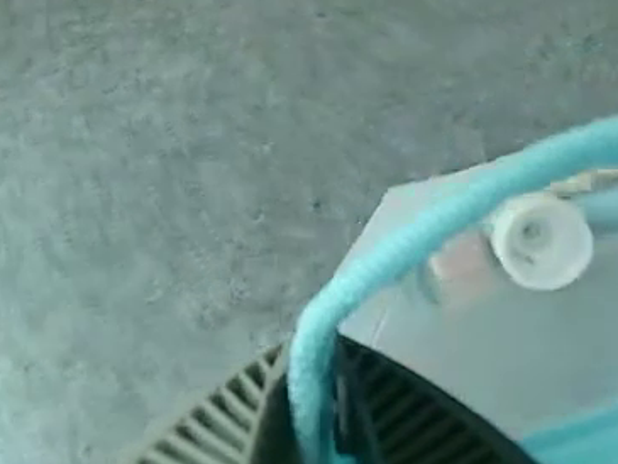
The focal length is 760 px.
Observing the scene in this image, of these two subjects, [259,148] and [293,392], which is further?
[259,148]

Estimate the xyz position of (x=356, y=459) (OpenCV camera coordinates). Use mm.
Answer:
(7, 33, 110)

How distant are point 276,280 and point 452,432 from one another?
0.718 ft

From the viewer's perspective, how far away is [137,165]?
0.37 metres

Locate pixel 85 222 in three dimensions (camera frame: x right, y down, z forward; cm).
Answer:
(-9.9, -0.4, 35.4)

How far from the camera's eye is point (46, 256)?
1.142ft

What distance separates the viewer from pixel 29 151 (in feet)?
1.24

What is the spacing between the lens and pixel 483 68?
333mm

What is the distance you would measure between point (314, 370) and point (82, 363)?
0.732ft

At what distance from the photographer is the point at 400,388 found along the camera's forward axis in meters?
0.11

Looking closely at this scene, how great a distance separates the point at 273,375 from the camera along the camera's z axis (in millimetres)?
117

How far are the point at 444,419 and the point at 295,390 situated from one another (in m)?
0.03

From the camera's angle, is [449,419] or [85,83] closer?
[449,419]

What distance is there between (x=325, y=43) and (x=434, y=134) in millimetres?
77

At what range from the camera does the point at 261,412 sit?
0.349 ft

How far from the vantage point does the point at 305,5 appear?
38.0 cm

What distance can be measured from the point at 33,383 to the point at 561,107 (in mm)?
245

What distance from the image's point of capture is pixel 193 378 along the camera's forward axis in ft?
0.99

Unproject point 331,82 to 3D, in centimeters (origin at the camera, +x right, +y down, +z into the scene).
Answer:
(1.0, -7.0, 35.7)

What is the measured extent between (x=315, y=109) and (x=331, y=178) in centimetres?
3.9
